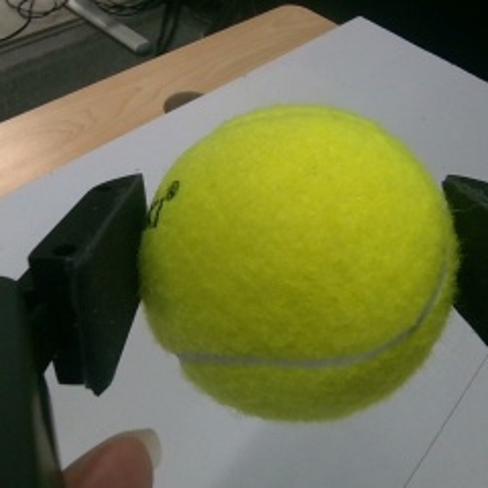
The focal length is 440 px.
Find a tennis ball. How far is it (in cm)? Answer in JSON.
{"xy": [297, 251], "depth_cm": 8.0}
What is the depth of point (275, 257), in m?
0.08
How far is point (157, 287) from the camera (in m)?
0.09
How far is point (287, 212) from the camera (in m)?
0.08
